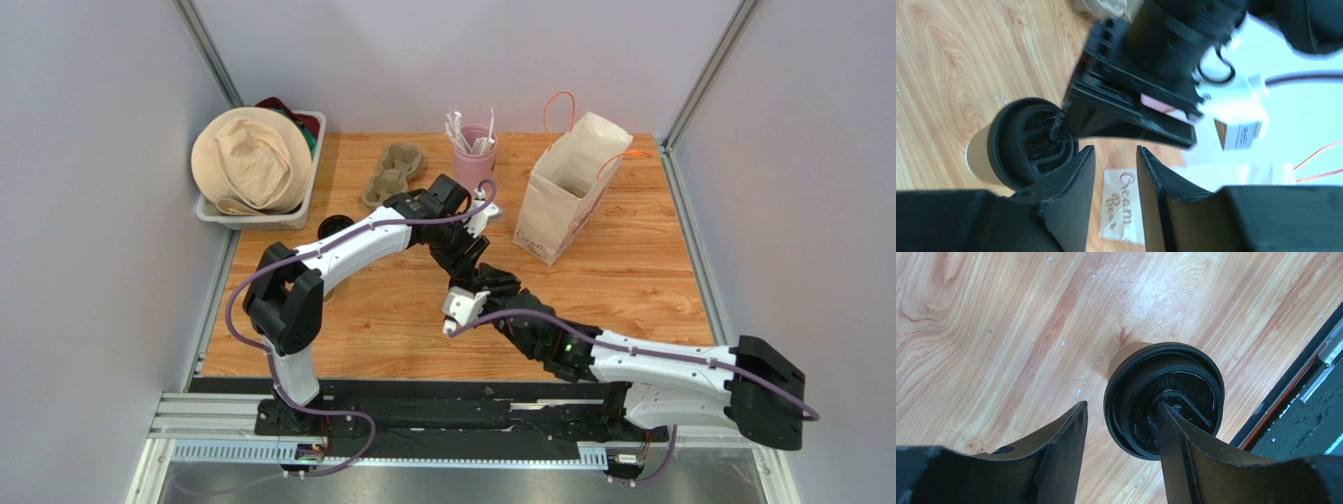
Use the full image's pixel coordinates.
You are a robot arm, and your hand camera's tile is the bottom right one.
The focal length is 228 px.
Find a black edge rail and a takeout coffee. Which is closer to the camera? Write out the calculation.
Black edge rail: at (1284, 404), depth ≈ 30.5 cm
Takeout coffee: at (1169, 383), depth ≈ 13.8 cm
Comparison: 13.8 < 30.5
Closer to the camera: takeout coffee
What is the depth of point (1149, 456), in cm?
15.5
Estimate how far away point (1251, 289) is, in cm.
24.2
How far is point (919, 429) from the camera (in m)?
0.221
